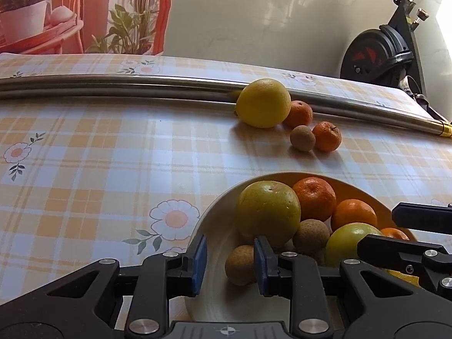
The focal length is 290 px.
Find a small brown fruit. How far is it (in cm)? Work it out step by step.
Pixel: (240, 264)
Opposite edges: (238, 246), (241, 286)
Span in pixels = sqrt((241 - 238)^2 + (286 - 246)^2) = 40 px
Real span: about 2.5 cm
Distance = focal length * real span / span in pixels = 290 * 2.5 / 40 = 18.1 cm
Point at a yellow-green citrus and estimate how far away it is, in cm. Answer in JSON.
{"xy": [349, 241], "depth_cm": 17.4}
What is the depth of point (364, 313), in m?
0.062
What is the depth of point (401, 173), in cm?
32.5
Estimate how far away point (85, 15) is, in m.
0.675
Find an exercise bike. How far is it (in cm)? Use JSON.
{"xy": [388, 56], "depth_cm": 106.4}
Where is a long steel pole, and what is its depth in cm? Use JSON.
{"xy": [99, 92], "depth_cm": 31.2}
